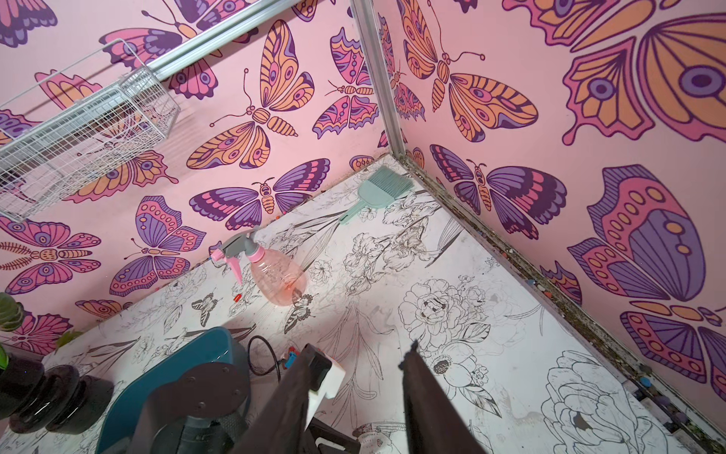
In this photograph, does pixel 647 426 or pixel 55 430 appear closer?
pixel 647 426

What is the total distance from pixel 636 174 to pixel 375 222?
418 mm

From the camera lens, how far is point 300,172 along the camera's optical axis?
0.72 m

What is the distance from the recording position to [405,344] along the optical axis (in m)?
0.40

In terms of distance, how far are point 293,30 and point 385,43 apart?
0.20 meters

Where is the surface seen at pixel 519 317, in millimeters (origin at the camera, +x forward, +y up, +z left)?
(370, -128, -237)

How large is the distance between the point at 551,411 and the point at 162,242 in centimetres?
86.5

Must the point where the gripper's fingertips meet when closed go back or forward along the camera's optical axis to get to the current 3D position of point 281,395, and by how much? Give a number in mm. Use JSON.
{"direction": "back", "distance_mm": 22}

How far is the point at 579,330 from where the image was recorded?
375 mm

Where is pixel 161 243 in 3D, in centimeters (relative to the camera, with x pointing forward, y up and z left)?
(68.9, -5.2, 52.7)

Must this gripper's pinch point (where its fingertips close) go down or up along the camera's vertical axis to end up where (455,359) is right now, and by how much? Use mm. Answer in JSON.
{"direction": "down", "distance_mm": 134}

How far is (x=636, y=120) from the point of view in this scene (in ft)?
0.70

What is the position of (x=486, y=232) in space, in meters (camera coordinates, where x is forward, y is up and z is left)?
(0.525, -0.019, -0.268)

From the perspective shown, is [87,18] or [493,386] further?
[87,18]

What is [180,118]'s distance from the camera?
0.56 meters

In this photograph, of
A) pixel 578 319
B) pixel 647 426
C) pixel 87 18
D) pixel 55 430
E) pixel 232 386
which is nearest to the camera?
pixel 232 386

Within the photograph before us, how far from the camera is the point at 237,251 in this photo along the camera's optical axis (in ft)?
1.41

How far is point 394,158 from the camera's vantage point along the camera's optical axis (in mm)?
749

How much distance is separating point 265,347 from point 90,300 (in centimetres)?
60.5

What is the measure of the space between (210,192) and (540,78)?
2.291 ft

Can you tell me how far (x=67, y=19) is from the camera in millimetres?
421

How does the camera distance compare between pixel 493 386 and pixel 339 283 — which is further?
pixel 339 283

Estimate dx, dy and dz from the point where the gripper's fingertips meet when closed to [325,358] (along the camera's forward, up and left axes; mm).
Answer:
(175, -83, 33)

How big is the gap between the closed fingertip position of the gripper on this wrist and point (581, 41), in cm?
30.5

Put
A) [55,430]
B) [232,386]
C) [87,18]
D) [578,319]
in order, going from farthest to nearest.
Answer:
1. [55,430]
2. [87,18]
3. [578,319]
4. [232,386]

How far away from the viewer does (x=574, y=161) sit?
28.0cm

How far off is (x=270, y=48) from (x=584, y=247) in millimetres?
644
